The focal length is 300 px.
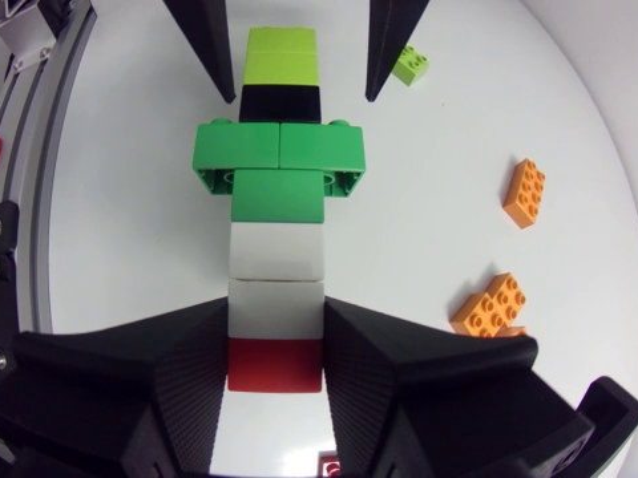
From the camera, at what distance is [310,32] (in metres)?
0.121

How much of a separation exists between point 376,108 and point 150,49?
0.223 meters

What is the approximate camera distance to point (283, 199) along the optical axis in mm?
105

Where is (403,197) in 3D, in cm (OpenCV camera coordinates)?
(6.5, -3.1, 22.3)

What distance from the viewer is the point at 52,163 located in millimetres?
171

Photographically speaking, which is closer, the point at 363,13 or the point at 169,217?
the point at 169,217

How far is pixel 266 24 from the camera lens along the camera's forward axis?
24.7cm

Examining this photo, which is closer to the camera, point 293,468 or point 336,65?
point 293,468

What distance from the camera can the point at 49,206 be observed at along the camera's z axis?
0.167 m

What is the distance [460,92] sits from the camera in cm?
27.0

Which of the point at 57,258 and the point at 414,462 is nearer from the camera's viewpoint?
the point at 414,462

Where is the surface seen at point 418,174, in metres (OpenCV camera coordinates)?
(0.081, -0.050, 0.231)

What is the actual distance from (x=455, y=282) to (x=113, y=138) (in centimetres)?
29.1

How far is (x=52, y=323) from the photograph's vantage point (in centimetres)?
15.0

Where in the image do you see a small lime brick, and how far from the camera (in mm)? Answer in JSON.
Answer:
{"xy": [407, 61], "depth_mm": 240}

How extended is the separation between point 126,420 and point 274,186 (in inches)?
3.44

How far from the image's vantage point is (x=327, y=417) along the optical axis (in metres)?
0.176

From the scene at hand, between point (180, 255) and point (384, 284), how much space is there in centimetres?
13.9
